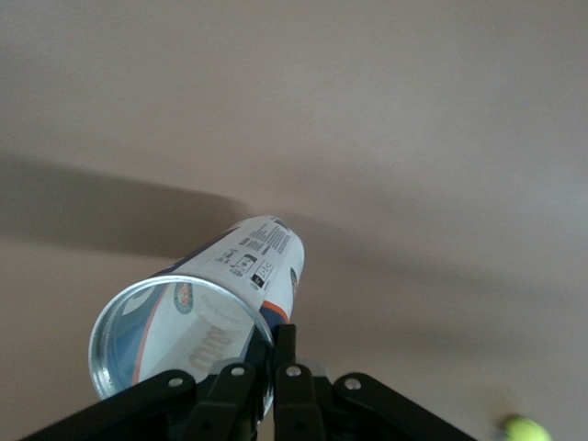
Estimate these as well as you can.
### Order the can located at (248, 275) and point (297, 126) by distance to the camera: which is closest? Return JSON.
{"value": "can located at (248, 275)"}

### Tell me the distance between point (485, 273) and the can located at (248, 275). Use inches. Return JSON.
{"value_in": 18.1}

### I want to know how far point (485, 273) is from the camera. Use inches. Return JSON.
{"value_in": 20.4}

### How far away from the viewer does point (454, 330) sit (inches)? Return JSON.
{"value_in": 21.3}

